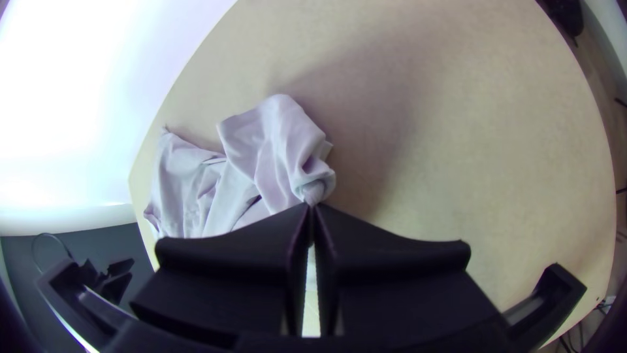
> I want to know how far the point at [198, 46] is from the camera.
403 millimeters.
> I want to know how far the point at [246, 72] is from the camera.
314 millimeters.
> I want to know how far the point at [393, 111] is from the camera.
210 millimeters.
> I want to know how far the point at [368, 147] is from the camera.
224 millimeters.
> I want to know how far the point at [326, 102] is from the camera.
248 millimeters.
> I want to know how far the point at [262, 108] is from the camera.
232 millimeters.
